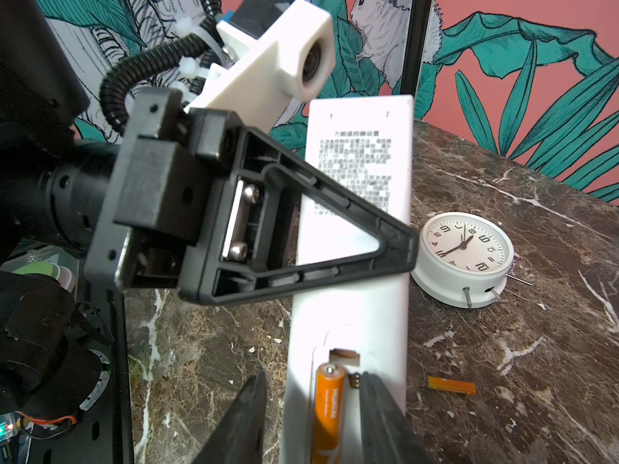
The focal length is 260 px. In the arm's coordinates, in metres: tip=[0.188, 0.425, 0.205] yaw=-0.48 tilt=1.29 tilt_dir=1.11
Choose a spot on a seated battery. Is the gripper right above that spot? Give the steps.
Seated battery: at (329, 413)
Where the gripper would land: (309, 397)
Offset right in the image ~ 0.008 m
Offset up in the image ~ -0.006 m
Image right, in the arm's axes = (cos(yaw), sin(yaw)) = (cos(-0.48), sin(-0.48)) = (0.887, -0.462)
Image up, in the arm's axes = (-sin(yaw), cos(yaw)) = (0.462, 0.887)
Move = offset right * image right + offset up * image up = 0.008 * (0.887, -0.462) + (-0.006) * (0.462, 0.887) = (0.004, -0.009) m
New position = tip + move = (0.188, 0.425) + (0.004, -0.009) = (0.192, 0.416) m
Distance to move = sqrt(0.004**2 + (-0.009)**2) = 0.010 m
Lined up (within 0.02 m)? 0.010 < 0.02, so yes
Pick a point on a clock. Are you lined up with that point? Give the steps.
Clock: at (465, 249)
Where the gripper would land: (309, 397)
Offset right in the image ~ 0.186 m
Offset up in the image ~ 0.189 m
Image right, in the arm's axes = (cos(yaw), sin(yaw)) = (cos(-0.48), sin(-0.48)) = (0.887, -0.462)
Image up, in the arm's axes = (-sin(yaw), cos(yaw)) = (0.462, 0.887)
Move = offset right * image right + offset up * image up = 0.186 * (0.887, -0.462) + 0.189 * (0.462, 0.887) = (0.252, 0.082) m
New position = tip + move = (0.188, 0.425) + (0.252, 0.082) = (0.440, 0.507) m
Distance to move = sqrt(0.252**2 + 0.082**2) = 0.265 m
Lined up (within 0.02 m)? 0.265 >= 0.02, so no
